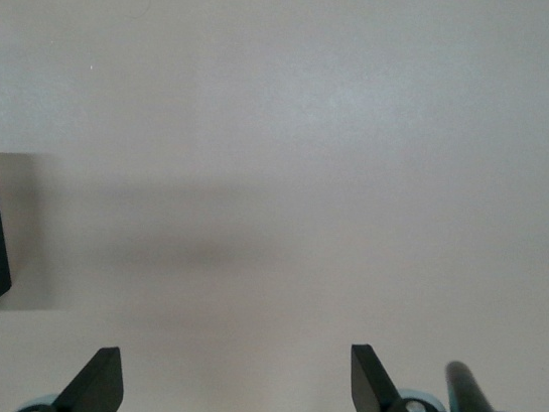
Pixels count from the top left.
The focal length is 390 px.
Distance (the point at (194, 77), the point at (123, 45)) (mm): 112
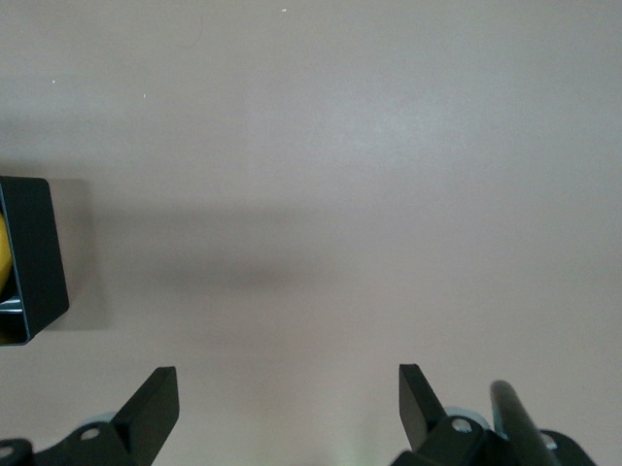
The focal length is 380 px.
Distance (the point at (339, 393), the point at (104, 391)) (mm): 418
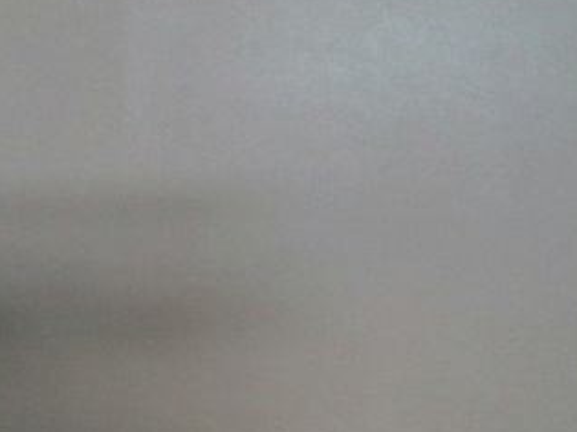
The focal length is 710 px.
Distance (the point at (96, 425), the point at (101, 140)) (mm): 255
